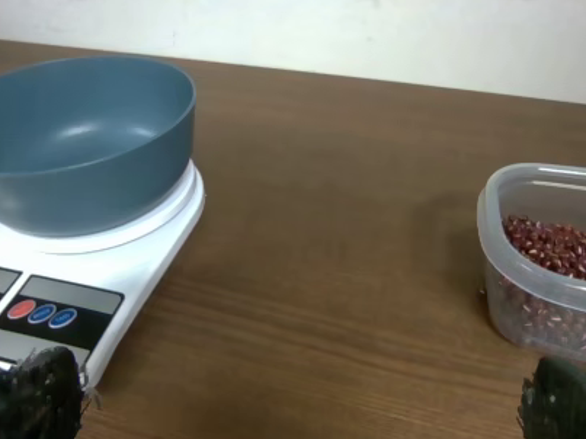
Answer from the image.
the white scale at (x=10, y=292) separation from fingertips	0.269 m.
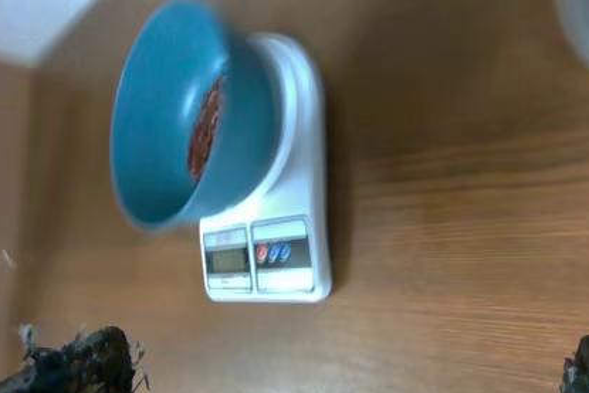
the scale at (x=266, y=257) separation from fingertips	0.284 m.
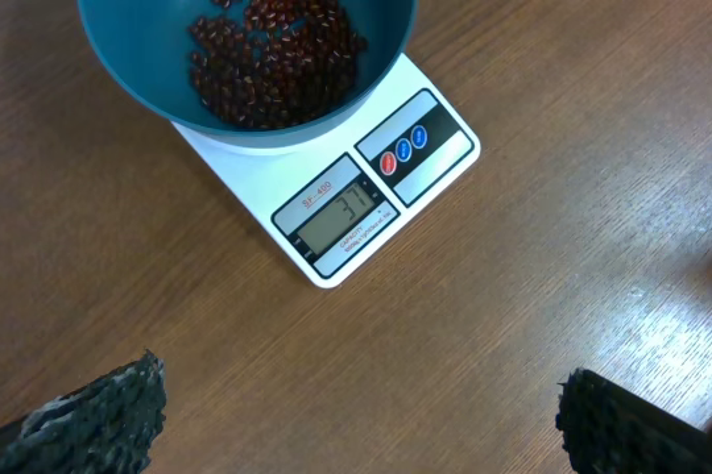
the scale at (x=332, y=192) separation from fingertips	0.202 m.
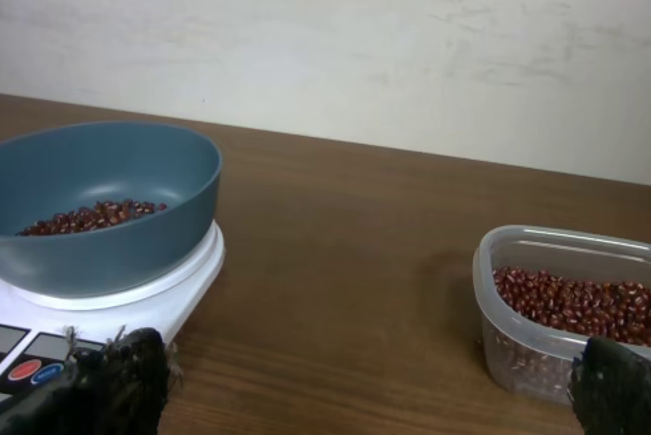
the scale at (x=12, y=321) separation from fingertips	0.301 m.
